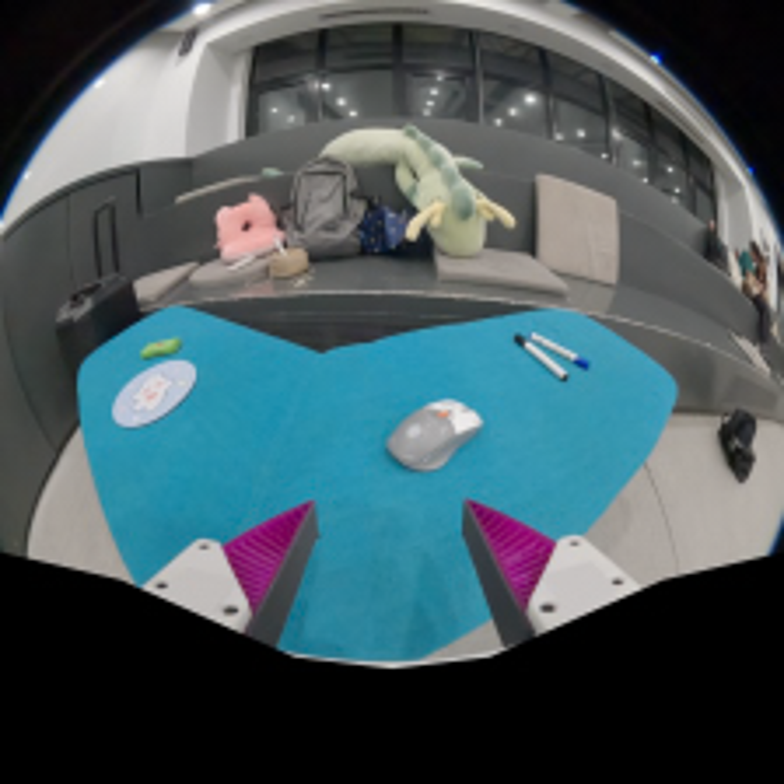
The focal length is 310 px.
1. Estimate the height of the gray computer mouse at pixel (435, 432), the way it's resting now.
3.6 cm
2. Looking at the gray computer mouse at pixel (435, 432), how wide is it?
6.1 cm
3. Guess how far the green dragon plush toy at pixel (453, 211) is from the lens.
88.4 cm
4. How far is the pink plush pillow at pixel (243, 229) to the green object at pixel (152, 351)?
87.4 cm
